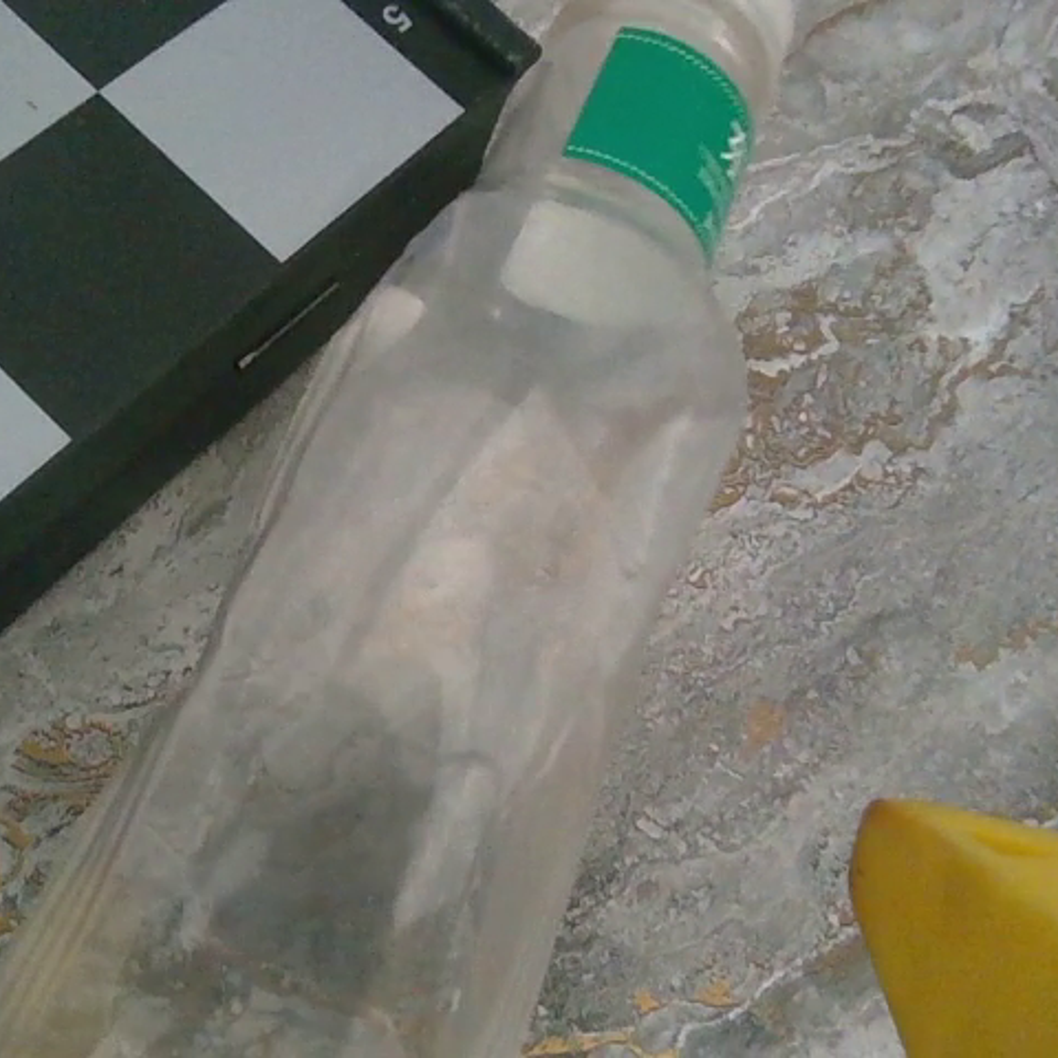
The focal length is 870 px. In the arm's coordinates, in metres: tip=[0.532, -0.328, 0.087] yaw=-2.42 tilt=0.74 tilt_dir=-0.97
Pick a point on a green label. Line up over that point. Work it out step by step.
Green label: at (662, 128)
Where the gripper would land: (411, 851)
Error right in the image ≈ 0.039 m
Error up in the image ≈ 0.105 m
Image right, in the arm's axes = (cos(yaw), sin(yaw)) = (cos(-2.42), sin(-2.42)) = (-0.751, -0.661)
Image up, in the arm's axes = (-sin(yaw), cos(yaw)) = (0.661, -0.751)
Move = error right × image right + error up × image up = 0.039 × (-0.751, -0.661) + 0.105 × (0.661, -0.751) = (0.040, -0.105) m
New position = tip + move = (0.532, -0.328) + (0.040, -0.105) = (0.572, -0.433) m
Distance to move = √(0.040² + (-0.105)²) = 0.112 m
Already lined up (within 0.02 m)? 0.112 ≥ 0.02, so no
